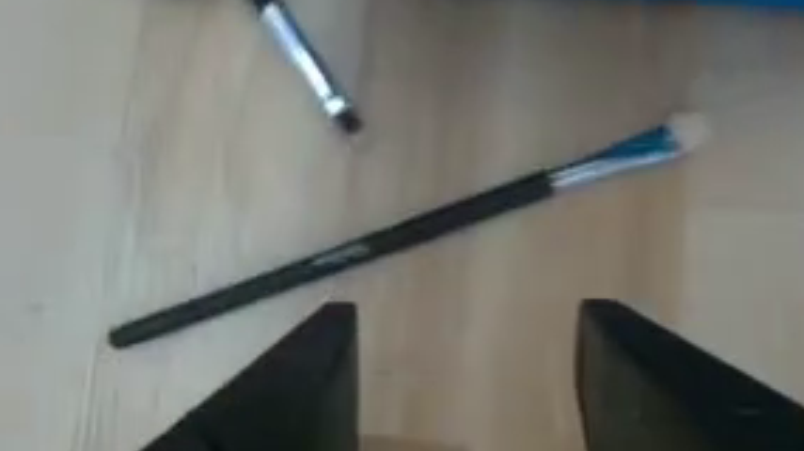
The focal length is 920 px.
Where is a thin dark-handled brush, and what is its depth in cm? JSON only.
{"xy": [399, 235], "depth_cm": 20.5}
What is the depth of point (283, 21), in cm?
21.2
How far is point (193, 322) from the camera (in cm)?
20.4
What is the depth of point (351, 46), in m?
0.215
